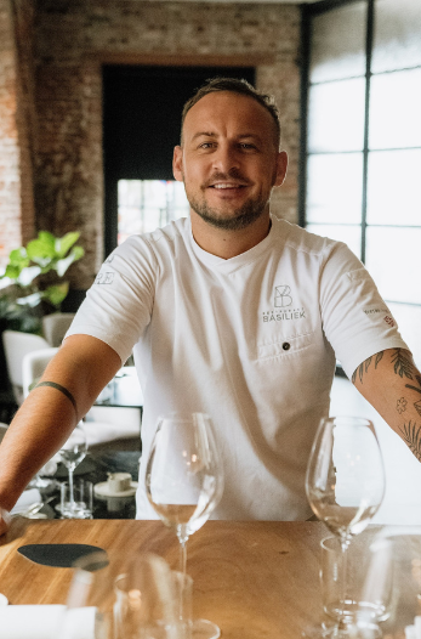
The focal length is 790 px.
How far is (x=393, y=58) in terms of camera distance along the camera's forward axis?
6.61 metres

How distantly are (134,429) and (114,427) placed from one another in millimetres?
128

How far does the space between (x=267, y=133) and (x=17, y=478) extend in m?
1.06

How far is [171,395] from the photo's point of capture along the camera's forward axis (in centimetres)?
176

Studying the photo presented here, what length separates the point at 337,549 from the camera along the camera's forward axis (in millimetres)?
977

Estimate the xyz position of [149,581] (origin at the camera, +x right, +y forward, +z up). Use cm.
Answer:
(-5, 60, -20)

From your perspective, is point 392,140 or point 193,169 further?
point 392,140

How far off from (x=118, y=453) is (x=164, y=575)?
2066 mm

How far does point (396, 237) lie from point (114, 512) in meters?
5.14

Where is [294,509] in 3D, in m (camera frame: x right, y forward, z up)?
(0.18, 1.64, -0.40)

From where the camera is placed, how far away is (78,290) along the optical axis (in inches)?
282

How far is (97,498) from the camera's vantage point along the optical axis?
2203mm

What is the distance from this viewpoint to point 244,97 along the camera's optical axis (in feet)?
6.17

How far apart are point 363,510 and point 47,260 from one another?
576 cm

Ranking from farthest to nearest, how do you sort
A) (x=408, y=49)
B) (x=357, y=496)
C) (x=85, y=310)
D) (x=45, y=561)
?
(x=408, y=49), (x=85, y=310), (x=45, y=561), (x=357, y=496)

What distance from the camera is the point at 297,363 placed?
67.8 inches

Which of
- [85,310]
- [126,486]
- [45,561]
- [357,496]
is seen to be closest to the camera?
[357,496]

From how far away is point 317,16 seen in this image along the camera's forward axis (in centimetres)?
737

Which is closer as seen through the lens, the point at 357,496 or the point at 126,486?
the point at 357,496

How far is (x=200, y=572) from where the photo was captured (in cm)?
105

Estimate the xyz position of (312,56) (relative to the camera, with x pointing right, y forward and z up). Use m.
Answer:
(0.97, 7.48, 2.50)

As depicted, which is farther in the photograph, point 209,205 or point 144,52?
point 144,52

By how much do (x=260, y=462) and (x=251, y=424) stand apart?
91 mm
